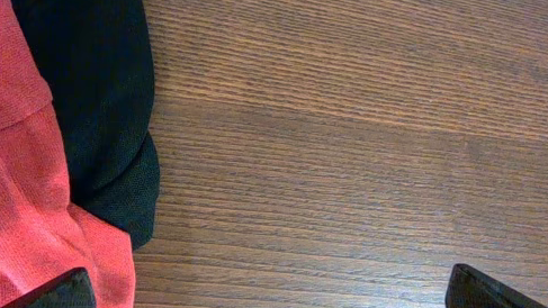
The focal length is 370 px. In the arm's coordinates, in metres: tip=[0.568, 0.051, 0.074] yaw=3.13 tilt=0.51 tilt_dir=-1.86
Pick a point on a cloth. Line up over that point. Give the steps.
Cloth: pixel (3, 235)
Going straight down, the gripper lands at: (245, 234)
Offset right in the image: about -0.081 m
Offset up in the image: about 0.009 m
Image right, in the arm's axes = (cos(yaw), sin(yaw)) = (cos(3.13), sin(3.13)) = (-1.000, 0.012)
Image up, in the arm's axes = (-sin(yaw), cos(yaw)) = (-0.012, -1.000)
Move = offset right * image right + offset up * image up = -0.081 * (-1.000, 0.012) + 0.009 * (-0.012, -1.000) = (0.081, -0.010) m
New position = tip + move = (0.568, 0.051) + (0.081, -0.010) = (0.649, 0.041) m
Distance to move = sqrt(0.081^2 + (-0.010)^2) = 0.082 m
Lined up before the move (within 0.02 m)? 0.082 >= 0.02, so no
